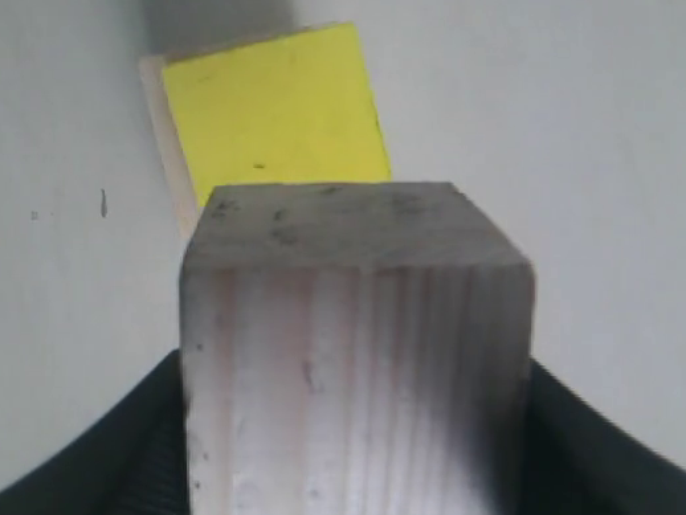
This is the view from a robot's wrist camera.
Seen from the camera, the point at (502, 39) lies further off than the point at (294, 164) by about 15.3 cm.
In this image, the depth of the point at (448, 326) is roughly 8.6 cm.
When the point at (20, 448) and the point at (404, 315) are compared by camera distance, the farther is the point at (20, 448).
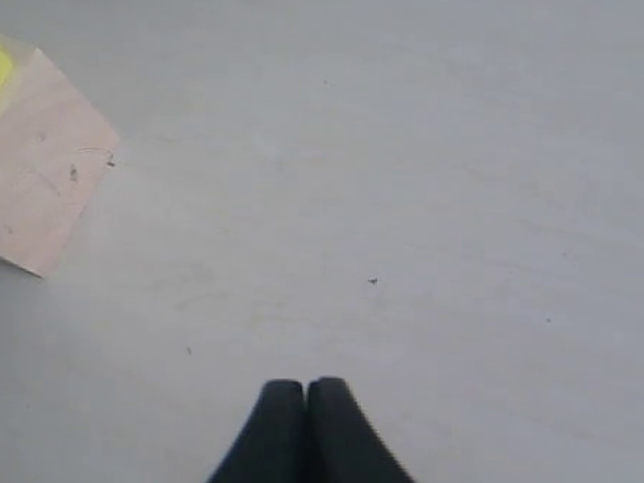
In this image, the depth of the point at (139, 155) is roughly 34.7 cm.
